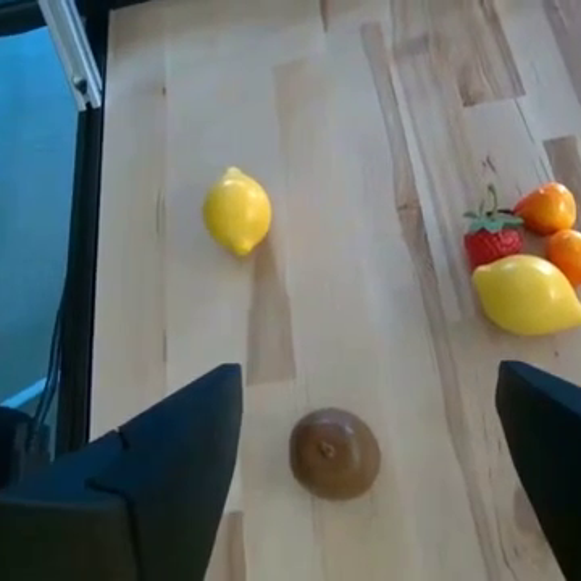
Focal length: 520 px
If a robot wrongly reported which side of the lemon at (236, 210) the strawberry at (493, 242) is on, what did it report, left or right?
Left.
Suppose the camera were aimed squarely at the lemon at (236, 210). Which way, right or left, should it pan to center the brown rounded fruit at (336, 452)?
Right.
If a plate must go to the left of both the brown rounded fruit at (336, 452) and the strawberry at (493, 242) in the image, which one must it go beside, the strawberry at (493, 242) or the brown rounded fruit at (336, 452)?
The brown rounded fruit.
